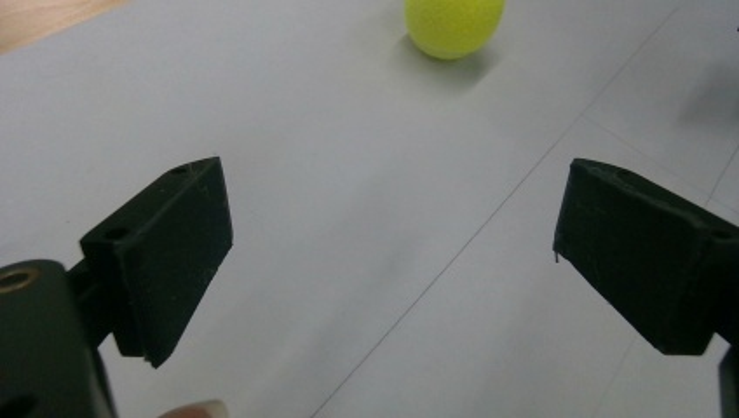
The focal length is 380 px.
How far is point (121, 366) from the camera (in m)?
0.162
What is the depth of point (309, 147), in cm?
22.9
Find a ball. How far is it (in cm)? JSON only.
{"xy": [454, 25], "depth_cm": 23.5}
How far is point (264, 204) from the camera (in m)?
0.207
